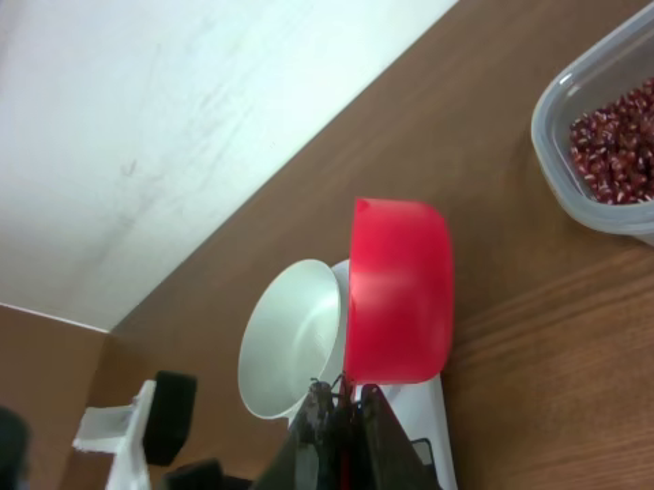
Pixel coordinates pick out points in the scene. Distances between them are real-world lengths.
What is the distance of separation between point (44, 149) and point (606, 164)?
727 mm

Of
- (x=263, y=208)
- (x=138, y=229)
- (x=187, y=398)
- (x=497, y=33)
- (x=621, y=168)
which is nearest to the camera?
(x=621, y=168)

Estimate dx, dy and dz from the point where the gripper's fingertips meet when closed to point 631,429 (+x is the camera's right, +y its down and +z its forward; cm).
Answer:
(14.7, 5.8, 11.7)

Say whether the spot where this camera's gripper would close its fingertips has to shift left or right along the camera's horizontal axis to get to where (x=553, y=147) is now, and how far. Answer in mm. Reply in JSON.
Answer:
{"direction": "right", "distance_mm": 119}

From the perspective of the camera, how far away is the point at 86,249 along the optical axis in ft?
2.788

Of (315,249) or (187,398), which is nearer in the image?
(187,398)

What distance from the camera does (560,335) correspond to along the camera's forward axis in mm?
258

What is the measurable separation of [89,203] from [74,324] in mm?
427

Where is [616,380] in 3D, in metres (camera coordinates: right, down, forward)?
(0.155, 0.072, 0.225)

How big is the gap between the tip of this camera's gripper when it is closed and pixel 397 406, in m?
0.226

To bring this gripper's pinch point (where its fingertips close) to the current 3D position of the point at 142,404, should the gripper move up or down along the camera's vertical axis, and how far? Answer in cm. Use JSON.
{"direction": "down", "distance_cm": 5.4}

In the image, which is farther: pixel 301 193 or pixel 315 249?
pixel 301 193

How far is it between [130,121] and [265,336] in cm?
42.8

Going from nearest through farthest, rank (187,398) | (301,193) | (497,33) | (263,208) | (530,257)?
(187,398) → (530,257) → (497,33) → (301,193) → (263,208)

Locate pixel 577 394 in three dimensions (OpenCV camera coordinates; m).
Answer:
(0.140, 0.083, 0.237)

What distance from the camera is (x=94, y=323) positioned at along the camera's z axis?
104.9 cm

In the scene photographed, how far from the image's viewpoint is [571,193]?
0.691ft

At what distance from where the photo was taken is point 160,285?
926mm

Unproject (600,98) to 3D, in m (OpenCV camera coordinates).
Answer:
(0.158, -0.085, 0.244)

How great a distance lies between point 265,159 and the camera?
0.693 m

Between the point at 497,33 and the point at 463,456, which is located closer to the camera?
the point at 463,456

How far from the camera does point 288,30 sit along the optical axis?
0.541 m

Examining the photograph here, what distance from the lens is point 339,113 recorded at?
0.622 m

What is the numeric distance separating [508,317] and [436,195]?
0.476 feet

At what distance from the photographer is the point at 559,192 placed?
0.218m

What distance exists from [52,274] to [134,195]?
30.6cm

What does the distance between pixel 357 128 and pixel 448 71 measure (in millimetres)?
141
